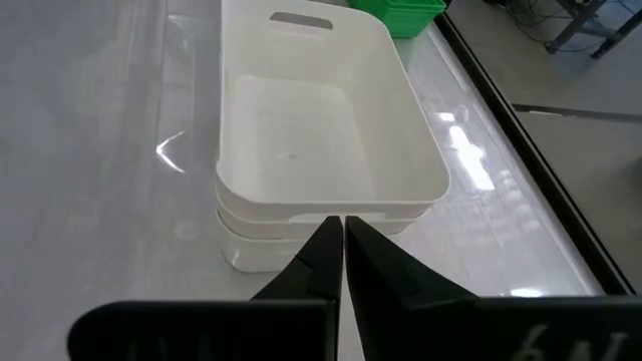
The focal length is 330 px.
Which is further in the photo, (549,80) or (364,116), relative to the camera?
(549,80)

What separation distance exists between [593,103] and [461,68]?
2.855 m

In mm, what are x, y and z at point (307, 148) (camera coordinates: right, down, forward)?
(-13, -33, 347)

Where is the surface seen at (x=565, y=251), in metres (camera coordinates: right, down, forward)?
(0.279, 0.081, 0.369)

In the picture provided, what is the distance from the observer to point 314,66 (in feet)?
1.109

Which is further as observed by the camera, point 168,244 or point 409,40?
point 409,40

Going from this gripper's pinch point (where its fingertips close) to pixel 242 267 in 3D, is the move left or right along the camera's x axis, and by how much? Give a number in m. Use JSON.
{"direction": "left", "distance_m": 0.069}

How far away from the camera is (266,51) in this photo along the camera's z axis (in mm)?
313

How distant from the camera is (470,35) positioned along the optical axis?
2.699 meters

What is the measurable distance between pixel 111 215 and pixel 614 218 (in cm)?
245.0

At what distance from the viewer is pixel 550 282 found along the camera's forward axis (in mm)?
338

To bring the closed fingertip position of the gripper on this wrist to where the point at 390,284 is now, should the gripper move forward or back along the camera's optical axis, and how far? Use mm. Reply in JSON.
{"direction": "back", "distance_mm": 46}

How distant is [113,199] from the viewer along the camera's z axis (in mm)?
265

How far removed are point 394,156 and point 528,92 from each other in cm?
266.8

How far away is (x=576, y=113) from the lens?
2.426 metres

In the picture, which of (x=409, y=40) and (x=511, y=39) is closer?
(x=409, y=40)

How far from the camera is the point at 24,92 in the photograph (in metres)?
0.299

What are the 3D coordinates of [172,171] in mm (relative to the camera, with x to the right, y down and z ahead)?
(-132, -7, 293)

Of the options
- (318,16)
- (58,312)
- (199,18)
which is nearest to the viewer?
(58,312)

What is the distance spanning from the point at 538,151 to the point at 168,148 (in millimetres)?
458

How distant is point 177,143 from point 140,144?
0.031 m

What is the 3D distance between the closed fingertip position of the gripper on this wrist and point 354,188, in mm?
226

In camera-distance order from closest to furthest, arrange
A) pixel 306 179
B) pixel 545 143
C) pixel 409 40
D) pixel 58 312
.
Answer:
pixel 58 312 < pixel 306 179 < pixel 409 40 < pixel 545 143

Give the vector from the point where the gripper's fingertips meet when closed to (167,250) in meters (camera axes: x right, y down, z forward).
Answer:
(-0.129, 0.036, 0.145)

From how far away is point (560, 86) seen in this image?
8.532 ft

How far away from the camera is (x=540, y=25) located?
3.150 m

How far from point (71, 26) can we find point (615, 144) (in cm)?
309.1
